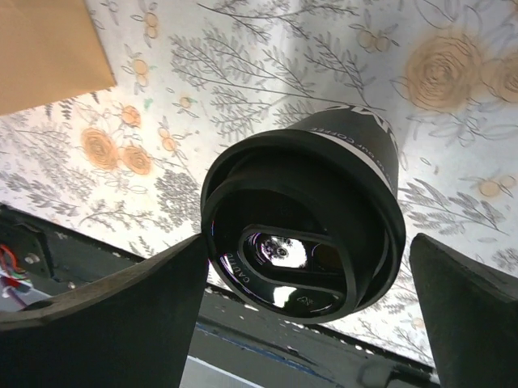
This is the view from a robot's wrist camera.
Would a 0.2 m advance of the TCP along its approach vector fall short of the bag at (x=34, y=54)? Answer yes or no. No
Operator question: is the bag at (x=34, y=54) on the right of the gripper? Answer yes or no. No
